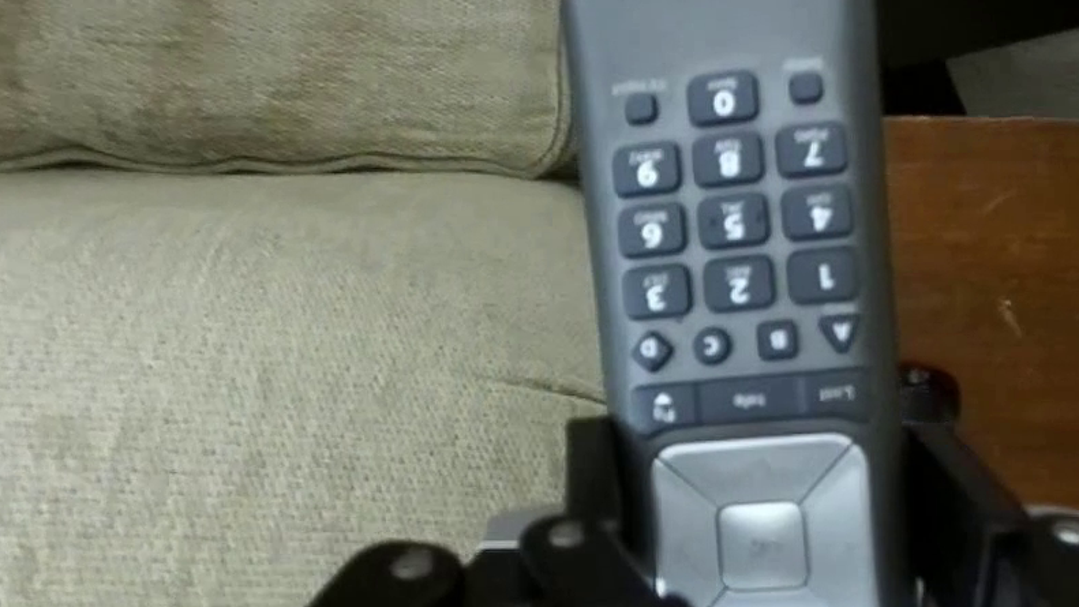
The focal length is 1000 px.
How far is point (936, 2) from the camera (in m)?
0.752
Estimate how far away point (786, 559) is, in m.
0.156
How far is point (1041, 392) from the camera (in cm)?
50.1
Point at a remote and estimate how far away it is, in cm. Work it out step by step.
Position in the image: (722, 51)
Endpoints: (600, 336), (893, 316)
Apparent size = √((893 - 600)² + (336 - 316)²) = 294 px
Actual size ≈ 4.5 cm
Depth = focal length · actual size / apparent size = 1000 · 4.5 / 294 = 15.3 cm
